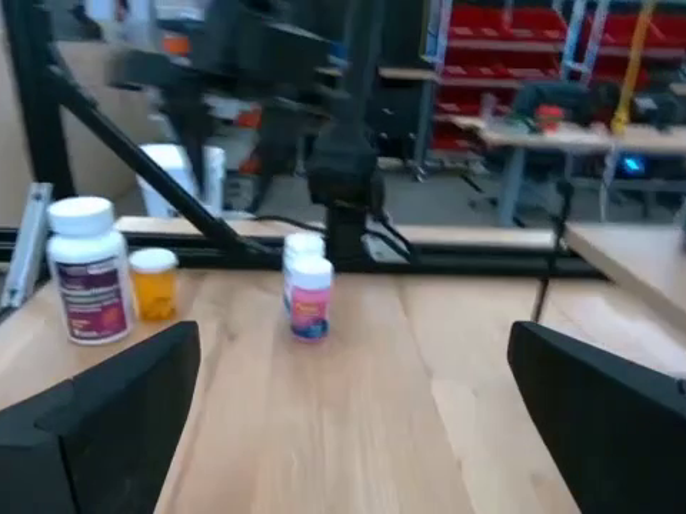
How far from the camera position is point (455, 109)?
405.9 centimetres

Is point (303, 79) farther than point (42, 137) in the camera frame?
No

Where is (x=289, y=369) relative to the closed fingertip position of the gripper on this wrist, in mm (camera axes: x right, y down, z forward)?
(-51, 82, 303)

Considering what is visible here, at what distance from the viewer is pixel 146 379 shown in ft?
0.249

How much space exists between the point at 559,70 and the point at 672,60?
2.634 feet

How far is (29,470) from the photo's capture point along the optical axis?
4.9 cm

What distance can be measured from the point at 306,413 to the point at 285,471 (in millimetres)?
59

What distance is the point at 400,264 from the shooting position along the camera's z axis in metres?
0.600

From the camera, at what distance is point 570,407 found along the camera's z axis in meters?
0.088

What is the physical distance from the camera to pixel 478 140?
8.031 feet

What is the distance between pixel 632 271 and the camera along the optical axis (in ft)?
0.966

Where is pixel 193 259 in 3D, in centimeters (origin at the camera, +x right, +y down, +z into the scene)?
(-19.2, 0.3, 58.0)

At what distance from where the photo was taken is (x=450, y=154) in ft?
13.336

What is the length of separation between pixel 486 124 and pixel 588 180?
5.023 ft

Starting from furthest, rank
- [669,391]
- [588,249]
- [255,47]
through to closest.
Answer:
[588,249], [255,47], [669,391]

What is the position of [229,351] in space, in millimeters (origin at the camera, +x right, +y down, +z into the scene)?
(-108, 89, 428)

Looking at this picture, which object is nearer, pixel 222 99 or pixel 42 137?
pixel 222 99

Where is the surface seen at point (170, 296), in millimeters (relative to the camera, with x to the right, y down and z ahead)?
(-178, 41, 465)

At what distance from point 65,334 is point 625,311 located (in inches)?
23.95

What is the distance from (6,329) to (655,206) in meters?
4.223

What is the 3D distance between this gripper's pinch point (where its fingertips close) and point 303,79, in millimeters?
247

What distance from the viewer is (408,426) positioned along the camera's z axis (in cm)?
35.9

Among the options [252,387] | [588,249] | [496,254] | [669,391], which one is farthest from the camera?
[496,254]

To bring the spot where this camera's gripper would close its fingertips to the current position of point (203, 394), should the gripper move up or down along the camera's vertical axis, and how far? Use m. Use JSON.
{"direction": "down", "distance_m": 0.095}

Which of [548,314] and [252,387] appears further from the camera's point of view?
[548,314]

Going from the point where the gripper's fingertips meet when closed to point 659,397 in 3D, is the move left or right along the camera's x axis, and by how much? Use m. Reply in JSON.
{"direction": "right", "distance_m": 0.044}

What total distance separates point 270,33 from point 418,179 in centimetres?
391.2
